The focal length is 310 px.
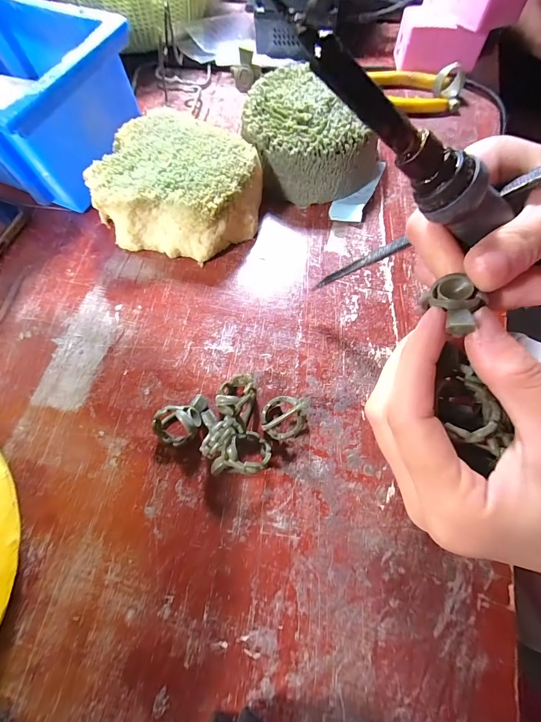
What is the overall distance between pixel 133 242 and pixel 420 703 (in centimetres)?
30.7

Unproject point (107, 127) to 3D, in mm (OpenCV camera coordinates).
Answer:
(-129, -184, 244)

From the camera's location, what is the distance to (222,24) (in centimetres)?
31.7

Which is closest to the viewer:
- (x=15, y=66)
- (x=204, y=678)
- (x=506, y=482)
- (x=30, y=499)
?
(x=506, y=482)

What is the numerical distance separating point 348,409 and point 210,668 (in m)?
0.143

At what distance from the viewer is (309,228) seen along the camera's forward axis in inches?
9.50

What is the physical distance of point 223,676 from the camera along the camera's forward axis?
0.475 feet

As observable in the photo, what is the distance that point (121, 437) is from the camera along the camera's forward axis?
18.7cm

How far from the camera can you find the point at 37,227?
0.254 meters

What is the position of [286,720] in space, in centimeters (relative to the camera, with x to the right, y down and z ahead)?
(0.7, 15.9, 13.8)

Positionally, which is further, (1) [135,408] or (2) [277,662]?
(1) [135,408]

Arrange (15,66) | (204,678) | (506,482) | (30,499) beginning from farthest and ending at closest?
(15,66), (30,499), (204,678), (506,482)

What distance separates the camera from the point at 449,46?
27.6 cm

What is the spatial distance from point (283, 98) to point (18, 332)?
0.254 meters

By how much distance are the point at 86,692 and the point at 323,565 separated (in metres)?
0.124

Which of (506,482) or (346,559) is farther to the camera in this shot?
(346,559)

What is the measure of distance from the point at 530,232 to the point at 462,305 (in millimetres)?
36

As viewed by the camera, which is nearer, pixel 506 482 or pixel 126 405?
pixel 506 482

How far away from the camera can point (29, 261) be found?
0.240 meters

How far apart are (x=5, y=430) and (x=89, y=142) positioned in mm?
214

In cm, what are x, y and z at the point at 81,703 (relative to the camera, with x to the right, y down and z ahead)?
(-8.7, 15.8, 14.3)

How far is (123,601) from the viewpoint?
0.513 feet

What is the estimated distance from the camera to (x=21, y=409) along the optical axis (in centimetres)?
19.6
